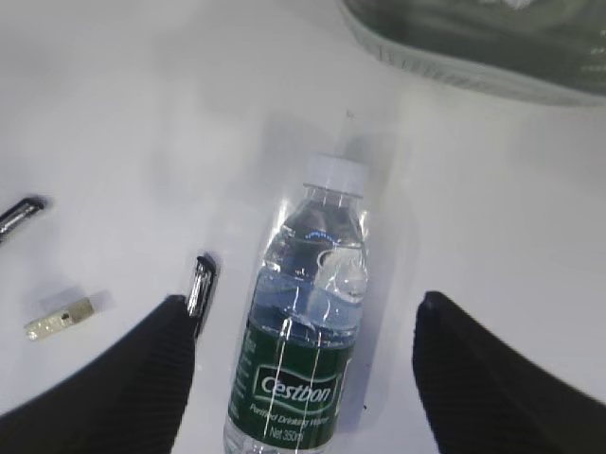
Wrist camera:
Measured at the fingertips, my distance to the bottle at pixel (312,278) is 10.6 centimetres.
